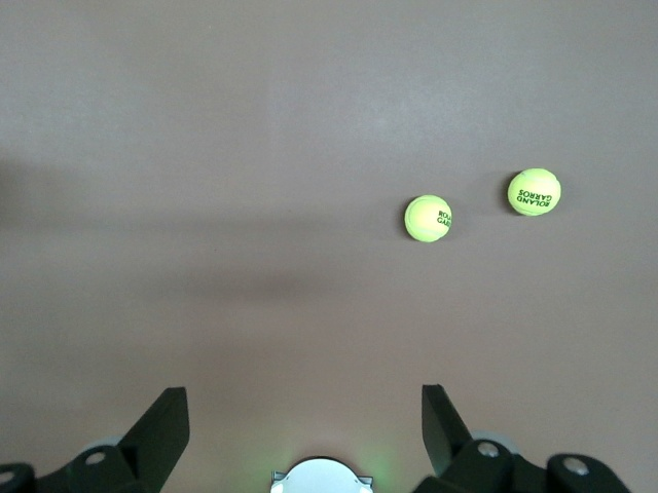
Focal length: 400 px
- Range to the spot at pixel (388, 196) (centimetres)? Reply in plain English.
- The picture puts the spot at pixel (388, 196) at a depth of 61.6 cm.
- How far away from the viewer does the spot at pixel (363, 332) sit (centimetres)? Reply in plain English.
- The camera sees the spot at pixel (363, 332) at a depth of 66.6 cm.
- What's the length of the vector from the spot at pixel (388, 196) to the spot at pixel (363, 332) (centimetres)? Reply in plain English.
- The segment joining the spot at pixel (388, 196) and the spot at pixel (363, 332) has a length of 22.9 cm.
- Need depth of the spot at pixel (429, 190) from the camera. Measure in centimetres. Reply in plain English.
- From the viewpoint of this photo, the spot at pixel (429, 190) is 61.2 cm away.
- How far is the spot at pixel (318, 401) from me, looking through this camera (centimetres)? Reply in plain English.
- The distance between the lens and the spot at pixel (318, 401) is 69.7 cm.
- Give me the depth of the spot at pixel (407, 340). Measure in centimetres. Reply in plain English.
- Measured from the camera, the spot at pixel (407, 340) is 66.7 cm away.
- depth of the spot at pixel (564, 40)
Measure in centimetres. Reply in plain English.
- The picture puts the spot at pixel (564, 40) at a depth of 55.7 cm.
